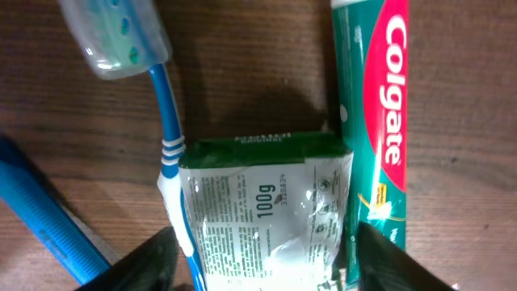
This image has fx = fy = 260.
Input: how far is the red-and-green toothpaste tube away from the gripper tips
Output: 8.0 centimeters
